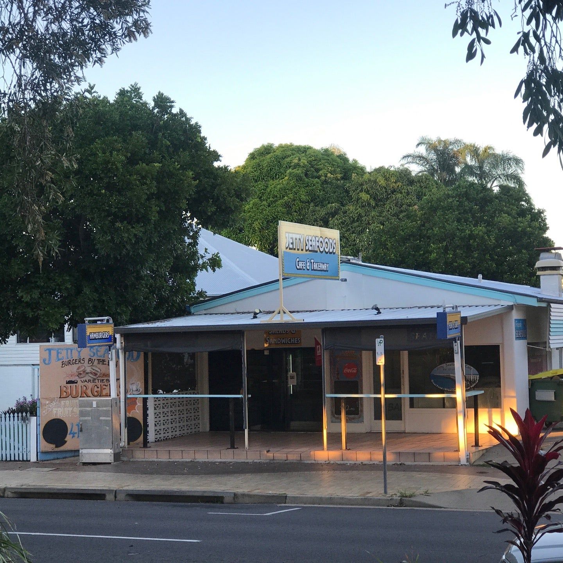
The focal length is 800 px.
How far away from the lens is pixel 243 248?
1284 inches

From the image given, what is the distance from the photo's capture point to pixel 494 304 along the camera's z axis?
1784 centimetres

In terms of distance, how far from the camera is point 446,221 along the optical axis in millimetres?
37531

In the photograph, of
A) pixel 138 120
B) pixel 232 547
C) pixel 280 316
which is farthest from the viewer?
pixel 138 120

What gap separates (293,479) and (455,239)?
24.4 m

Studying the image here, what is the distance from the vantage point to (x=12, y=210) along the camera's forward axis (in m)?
16.8

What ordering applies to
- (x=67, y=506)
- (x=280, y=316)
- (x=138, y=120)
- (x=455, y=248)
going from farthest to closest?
(x=455, y=248)
(x=138, y=120)
(x=280, y=316)
(x=67, y=506)

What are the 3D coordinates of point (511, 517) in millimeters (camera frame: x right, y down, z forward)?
(1576, 1616, 5457)

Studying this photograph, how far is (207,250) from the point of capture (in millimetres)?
26172

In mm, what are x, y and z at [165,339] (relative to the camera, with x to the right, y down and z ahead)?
(-2587, 1309, 17812)

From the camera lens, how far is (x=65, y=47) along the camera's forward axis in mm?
10070

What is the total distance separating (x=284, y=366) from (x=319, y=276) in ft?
11.4

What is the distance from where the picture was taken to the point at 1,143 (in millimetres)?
17062

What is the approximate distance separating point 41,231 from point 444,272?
98.2 feet

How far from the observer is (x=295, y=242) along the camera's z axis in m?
17.3

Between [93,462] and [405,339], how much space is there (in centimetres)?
725

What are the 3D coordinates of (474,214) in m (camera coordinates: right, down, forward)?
(9.20, -3.22, 37.94)

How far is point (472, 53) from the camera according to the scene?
6926 millimetres

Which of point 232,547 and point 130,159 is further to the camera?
point 130,159

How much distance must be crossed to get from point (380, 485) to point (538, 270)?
11487 mm

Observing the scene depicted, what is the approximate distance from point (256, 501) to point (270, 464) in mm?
3062

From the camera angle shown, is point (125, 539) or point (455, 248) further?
point (455, 248)

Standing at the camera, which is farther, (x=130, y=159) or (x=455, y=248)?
(x=455, y=248)
